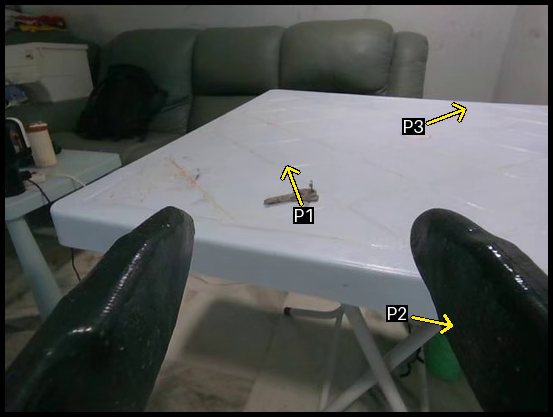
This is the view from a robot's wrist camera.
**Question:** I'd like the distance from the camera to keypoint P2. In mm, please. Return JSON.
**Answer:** {"result_mm": 81}

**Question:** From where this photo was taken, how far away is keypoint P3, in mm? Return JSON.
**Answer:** {"result_mm": 803}

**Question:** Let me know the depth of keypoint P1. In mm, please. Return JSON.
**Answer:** {"result_mm": 450}

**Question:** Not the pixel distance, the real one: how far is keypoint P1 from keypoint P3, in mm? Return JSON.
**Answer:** {"result_mm": 580}

